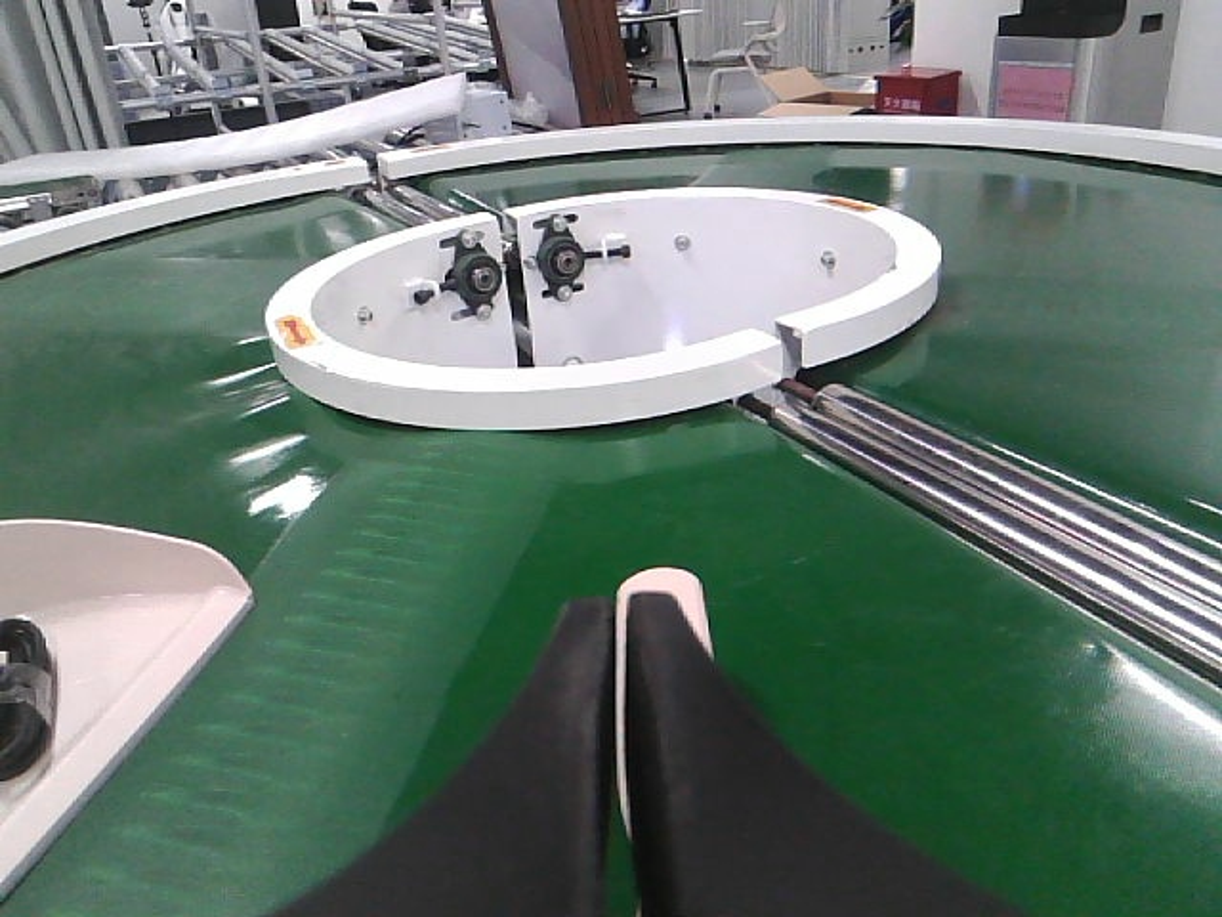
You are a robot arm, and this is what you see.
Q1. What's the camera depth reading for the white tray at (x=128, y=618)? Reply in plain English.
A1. The photo places the white tray at (x=128, y=618) at a depth of 51.2 centimetres.

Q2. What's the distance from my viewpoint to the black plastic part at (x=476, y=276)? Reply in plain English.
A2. The estimated depth of the black plastic part at (x=476, y=276) from the camera is 109.2 centimetres.

